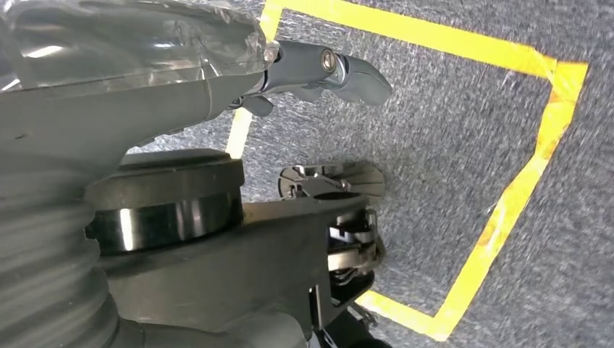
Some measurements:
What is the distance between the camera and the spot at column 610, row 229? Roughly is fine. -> Around 0.37 meters.
